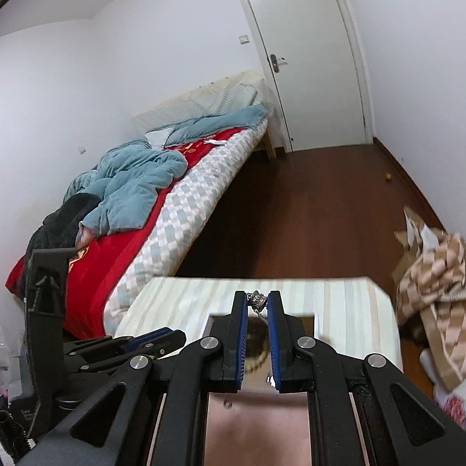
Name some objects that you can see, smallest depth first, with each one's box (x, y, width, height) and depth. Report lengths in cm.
bed: [65, 71, 213, 267], 54.5 cm
red blanket: [6, 128, 237, 211], 57.1 cm
blue comforter: [64, 140, 123, 96], 97.8 cm

